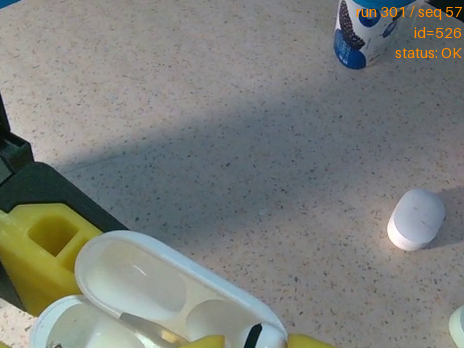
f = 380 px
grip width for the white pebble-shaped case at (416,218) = 0.041 m
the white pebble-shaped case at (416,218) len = 0.059 m
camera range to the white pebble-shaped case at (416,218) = 0.335 m
